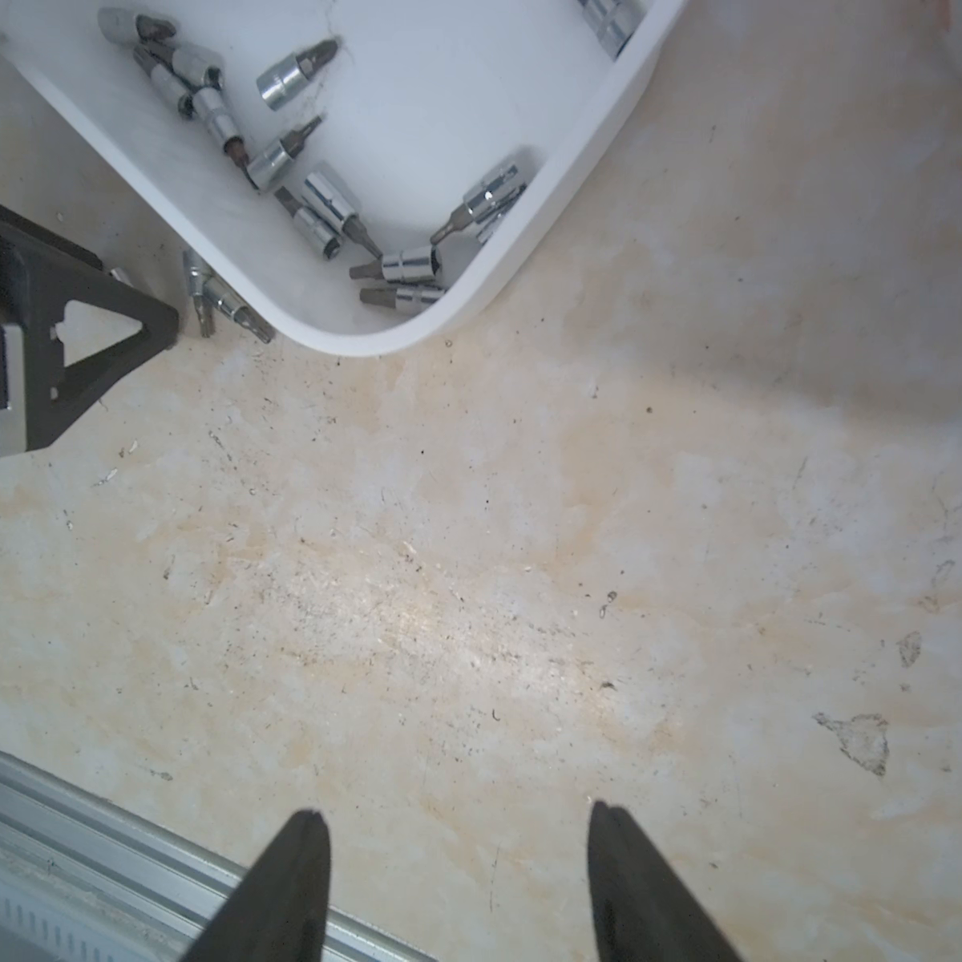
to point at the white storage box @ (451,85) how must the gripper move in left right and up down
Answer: 0.5 centimetres to the left and 12.9 centimetres up
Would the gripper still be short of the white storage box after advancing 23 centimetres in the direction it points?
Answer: no
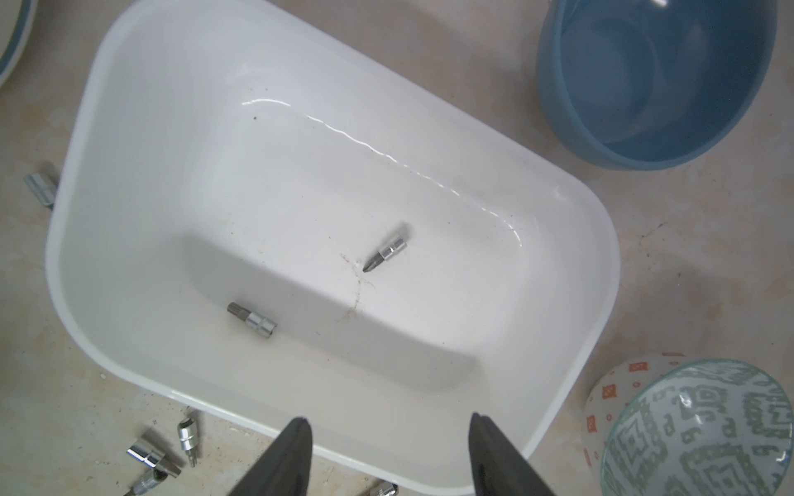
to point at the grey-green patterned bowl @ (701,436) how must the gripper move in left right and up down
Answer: 22.1 centimetres to the right and 10.5 centimetres down
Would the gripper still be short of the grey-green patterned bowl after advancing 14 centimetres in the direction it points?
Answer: no
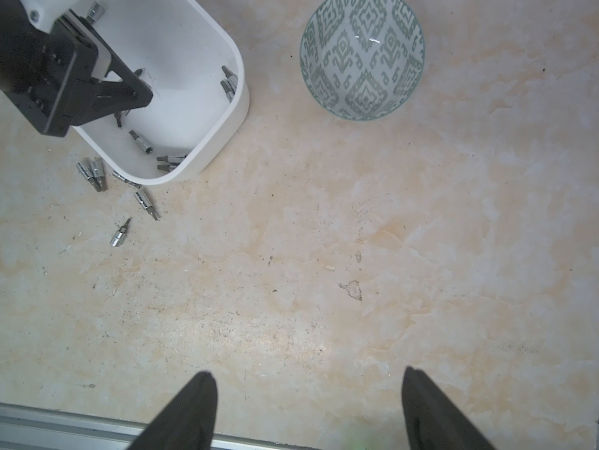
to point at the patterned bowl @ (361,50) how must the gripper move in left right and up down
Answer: 5.3 centimetres to the right and 10.3 centimetres up
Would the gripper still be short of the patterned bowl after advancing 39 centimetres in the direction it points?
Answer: no
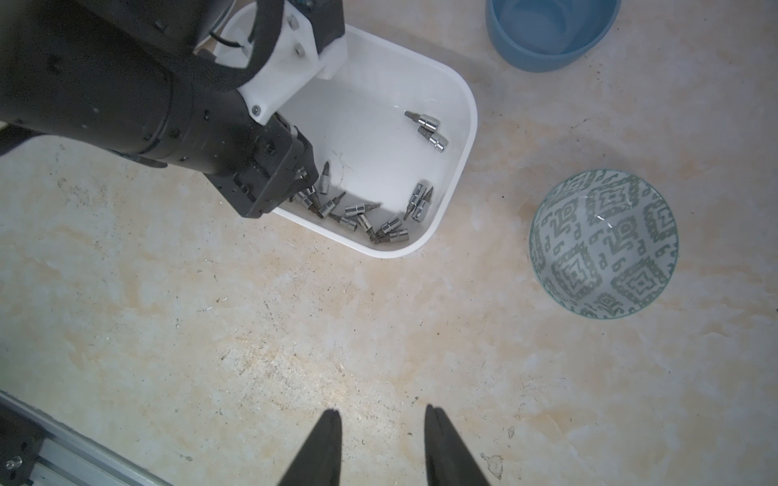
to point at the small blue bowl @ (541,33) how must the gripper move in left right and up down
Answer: 16.2 centimetres to the right and 15.6 centimetres up
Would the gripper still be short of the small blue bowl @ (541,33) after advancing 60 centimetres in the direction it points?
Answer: no
